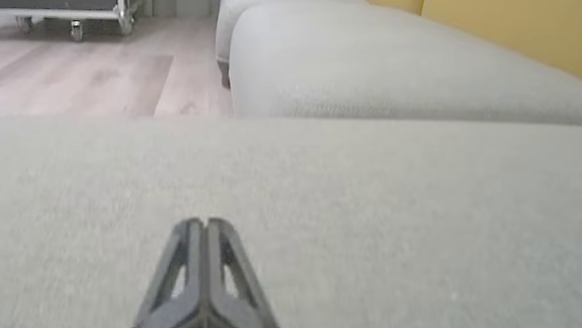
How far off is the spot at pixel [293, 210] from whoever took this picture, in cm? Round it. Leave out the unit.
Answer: 31
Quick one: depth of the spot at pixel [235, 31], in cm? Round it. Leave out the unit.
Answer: 156
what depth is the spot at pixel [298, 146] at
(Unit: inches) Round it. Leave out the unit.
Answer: 16
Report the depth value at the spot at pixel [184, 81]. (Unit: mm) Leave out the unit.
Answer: 1995
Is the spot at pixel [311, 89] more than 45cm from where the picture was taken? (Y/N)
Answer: Y
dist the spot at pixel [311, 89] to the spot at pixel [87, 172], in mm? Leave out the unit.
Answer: 456
